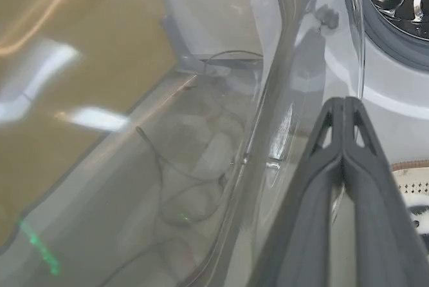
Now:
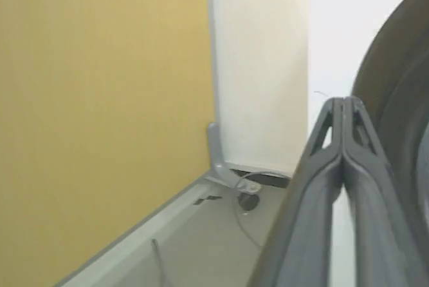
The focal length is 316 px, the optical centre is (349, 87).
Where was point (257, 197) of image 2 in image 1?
[231, 79]
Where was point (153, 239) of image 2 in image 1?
[139, 128]
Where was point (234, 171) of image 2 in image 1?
[202, 60]
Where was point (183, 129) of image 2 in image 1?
[136, 23]
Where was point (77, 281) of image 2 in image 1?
[77, 172]
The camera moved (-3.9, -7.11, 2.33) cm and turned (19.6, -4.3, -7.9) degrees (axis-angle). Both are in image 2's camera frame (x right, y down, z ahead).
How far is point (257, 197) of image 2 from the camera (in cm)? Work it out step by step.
Match in image 1: (231, 79)
Lens distortion: small
Corrected for the turn = (231, 79) rotated by (-19.6, 4.3, 7.9) degrees = (248, 174)
Disparity in y = 174 - 197 = -23 px
Pixels from centre = 174 - 87 = 87 px
Depth = (focal length * move down - pixels from centre * move ahead) / disparity = (316 * (-7.11) - 87 * 2.33) / (-23) = (-2246.76 - 202.71) / (-23) = -2449.47 / (-23) = 106.5 cm
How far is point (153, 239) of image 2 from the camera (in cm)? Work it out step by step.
Match in image 1: (139, 128)
Lens distortion: too large to triangulate
Depth by eye ≈ 87.6 cm
